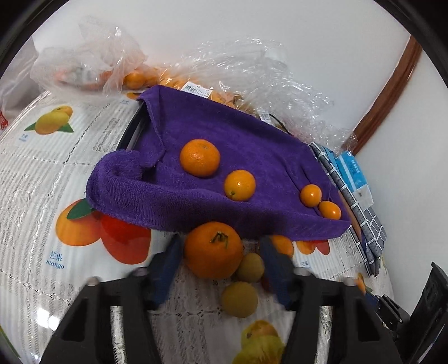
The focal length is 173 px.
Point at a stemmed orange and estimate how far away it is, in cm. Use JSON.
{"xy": [213, 248], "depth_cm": 10.3}
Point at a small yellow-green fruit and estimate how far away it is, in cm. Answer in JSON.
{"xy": [250, 267], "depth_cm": 12.3}
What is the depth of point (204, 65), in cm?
30.5
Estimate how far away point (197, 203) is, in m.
0.116
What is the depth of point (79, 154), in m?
0.129
